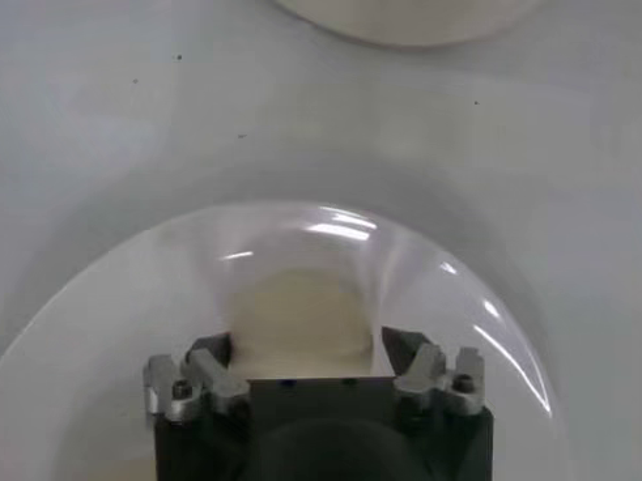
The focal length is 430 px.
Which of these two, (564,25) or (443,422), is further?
(564,25)

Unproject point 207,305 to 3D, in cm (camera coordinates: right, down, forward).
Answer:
(-6.2, 3.5, 23.1)

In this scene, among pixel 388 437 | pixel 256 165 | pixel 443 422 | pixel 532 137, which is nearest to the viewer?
pixel 388 437

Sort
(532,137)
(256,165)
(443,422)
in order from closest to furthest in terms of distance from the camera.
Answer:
1. (443,422)
2. (256,165)
3. (532,137)

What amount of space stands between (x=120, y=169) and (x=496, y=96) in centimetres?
23.9

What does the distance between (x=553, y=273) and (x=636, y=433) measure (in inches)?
4.34

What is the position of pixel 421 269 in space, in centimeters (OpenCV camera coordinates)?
(5.6, 1.7, 24.6)

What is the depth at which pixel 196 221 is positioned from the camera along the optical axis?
0.221 m

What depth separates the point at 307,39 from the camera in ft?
0.884

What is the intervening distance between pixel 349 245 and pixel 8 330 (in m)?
0.189

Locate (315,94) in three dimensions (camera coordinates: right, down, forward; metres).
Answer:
(-0.004, -0.089, 0.267)

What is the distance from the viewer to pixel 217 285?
0.758 feet

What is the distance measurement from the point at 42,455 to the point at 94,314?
0.076 metres

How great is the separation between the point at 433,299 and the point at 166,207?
0.160 meters

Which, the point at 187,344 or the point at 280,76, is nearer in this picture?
the point at 187,344

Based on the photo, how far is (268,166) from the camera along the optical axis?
0.256 metres

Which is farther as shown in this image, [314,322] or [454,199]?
[454,199]

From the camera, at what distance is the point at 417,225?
10.54 inches

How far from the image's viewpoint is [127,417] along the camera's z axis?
22.2 cm

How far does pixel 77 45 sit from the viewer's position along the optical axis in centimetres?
24.5

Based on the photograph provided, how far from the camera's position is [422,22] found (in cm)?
27.8

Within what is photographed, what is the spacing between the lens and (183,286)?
226mm

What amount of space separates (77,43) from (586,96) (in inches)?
12.81
